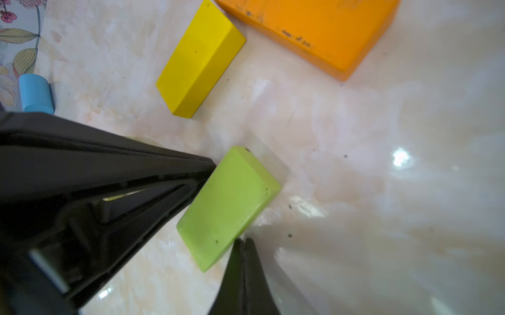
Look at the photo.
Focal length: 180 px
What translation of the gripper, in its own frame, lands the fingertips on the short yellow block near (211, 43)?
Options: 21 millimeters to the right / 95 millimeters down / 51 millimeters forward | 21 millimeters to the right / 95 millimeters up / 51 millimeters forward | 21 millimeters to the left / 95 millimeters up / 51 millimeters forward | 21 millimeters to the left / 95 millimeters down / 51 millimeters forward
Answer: 21 millimeters to the left / 95 millimeters up / 51 millimeters forward
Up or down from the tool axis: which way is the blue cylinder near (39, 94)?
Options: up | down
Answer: up
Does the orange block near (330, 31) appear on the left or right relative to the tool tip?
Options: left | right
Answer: right
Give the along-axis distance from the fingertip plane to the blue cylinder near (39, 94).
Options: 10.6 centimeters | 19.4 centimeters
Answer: 19.4 centimeters
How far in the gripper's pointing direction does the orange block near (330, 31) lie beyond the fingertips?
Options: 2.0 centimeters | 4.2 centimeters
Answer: 2.0 centimeters
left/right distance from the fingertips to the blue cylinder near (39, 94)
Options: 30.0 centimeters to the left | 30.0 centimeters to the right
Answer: 30.0 centimeters to the left
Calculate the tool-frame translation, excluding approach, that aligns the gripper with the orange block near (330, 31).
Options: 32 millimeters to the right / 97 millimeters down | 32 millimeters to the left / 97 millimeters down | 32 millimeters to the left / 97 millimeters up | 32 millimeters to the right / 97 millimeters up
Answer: 32 millimeters to the right / 97 millimeters up
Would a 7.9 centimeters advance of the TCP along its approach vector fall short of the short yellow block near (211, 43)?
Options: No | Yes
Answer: No
